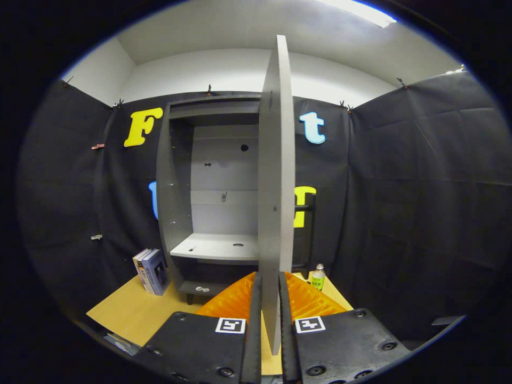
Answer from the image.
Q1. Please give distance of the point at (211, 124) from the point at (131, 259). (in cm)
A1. 106.0 cm.

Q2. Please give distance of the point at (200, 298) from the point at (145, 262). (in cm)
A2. 30.9 cm.

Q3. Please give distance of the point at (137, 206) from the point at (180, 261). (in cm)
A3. 52.3 cm.

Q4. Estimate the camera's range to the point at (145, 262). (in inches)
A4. 22.6 in.

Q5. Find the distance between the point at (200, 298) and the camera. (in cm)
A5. 63.1 cm.

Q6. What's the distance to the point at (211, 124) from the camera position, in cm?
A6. 75.0 cm.

